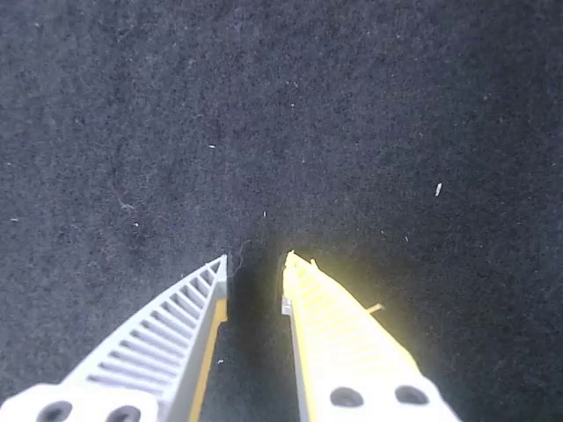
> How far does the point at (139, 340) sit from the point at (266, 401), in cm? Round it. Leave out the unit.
6
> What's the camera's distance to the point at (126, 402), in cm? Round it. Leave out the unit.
7
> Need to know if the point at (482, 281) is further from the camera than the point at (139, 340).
Yes
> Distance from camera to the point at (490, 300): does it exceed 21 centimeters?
No
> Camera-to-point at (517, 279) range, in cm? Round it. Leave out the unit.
13
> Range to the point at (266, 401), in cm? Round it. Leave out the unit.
13
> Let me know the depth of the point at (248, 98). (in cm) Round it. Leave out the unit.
13
